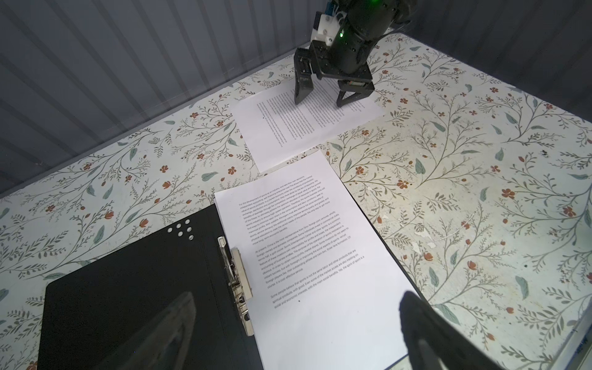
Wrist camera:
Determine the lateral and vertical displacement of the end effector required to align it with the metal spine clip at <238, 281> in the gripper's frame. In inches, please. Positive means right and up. (-3.1, -6.2)
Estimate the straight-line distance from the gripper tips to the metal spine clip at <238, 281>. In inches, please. 9.0
